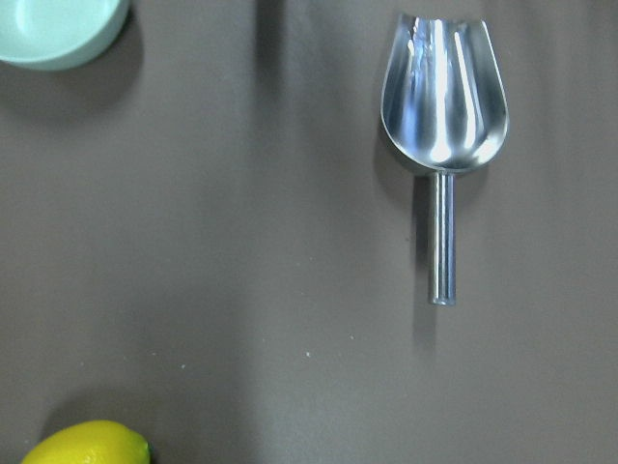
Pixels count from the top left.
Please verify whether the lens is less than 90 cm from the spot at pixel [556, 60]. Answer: Yes.
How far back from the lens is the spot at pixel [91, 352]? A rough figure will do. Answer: 35 cm.
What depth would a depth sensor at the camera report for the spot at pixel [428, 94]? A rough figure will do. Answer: 35 cm.
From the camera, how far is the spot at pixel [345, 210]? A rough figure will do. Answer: 36 cm.
